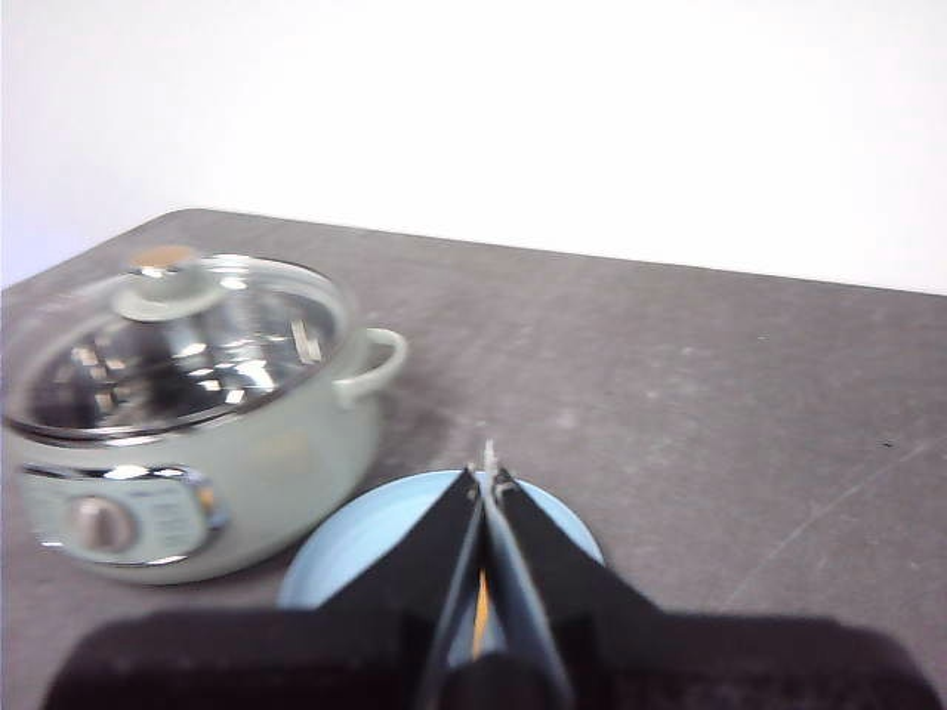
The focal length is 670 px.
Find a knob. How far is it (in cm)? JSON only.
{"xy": [99, 521], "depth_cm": 37.2}
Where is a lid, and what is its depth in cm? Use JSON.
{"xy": [182, 340], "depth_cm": 52.5}
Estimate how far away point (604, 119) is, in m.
0.754
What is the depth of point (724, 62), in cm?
67.6
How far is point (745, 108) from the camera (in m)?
0.691
